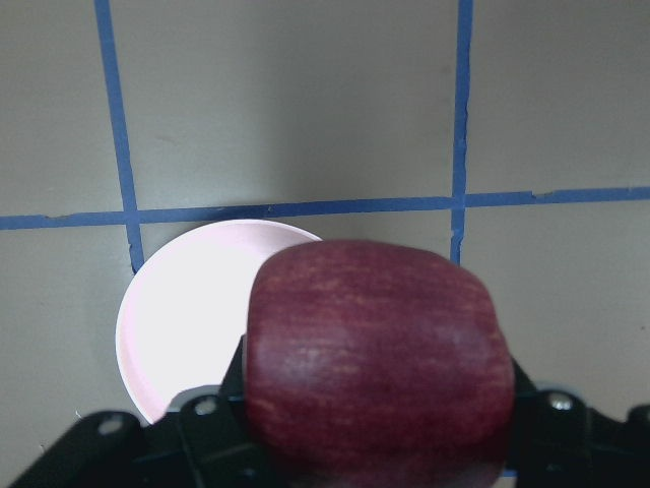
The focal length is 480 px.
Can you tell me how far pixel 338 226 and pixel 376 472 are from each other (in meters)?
0.254

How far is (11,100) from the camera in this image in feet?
1.083

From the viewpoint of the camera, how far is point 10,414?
0.392m

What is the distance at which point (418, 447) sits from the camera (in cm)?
11.1

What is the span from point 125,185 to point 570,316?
35.6cm

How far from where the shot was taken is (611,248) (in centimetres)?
36.4

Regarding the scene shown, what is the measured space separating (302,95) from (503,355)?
25.8cm

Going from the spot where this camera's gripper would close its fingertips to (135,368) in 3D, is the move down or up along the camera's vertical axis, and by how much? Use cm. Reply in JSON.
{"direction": "down", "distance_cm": 5.7}

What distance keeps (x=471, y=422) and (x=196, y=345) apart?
295 mm

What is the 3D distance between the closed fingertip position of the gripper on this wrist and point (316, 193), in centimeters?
20.6

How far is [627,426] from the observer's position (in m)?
0.104

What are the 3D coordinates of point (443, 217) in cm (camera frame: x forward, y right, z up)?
(35.5, 8.2, 1.9)

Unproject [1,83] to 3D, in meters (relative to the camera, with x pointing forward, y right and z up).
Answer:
(0.327, -0.230, 0.110)

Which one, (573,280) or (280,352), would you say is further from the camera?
(573,280)

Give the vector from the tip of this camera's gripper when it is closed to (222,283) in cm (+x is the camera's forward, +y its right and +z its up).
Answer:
(20.0, -9.5, 0.8)

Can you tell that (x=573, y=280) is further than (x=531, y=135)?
Yes

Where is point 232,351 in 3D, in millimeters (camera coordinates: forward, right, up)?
(374, -79, -86)

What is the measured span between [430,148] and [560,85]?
100 mm

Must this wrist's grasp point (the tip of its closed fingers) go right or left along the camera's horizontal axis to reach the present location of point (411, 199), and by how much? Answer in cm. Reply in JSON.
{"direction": "right", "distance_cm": 4.7}

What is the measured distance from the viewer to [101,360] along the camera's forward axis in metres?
0.381

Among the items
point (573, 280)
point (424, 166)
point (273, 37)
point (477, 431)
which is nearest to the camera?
point (477, 431)

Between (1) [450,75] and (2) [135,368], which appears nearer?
(1) [450,75]

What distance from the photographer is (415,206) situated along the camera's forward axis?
1.159 ft

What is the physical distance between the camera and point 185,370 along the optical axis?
374 millimetres

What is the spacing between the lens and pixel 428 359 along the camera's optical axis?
11.5 cm

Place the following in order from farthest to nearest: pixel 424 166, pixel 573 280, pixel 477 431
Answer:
pixel 573 280 > pixel 424 166 > pixel 477 431

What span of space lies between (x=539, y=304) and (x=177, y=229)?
286 mm
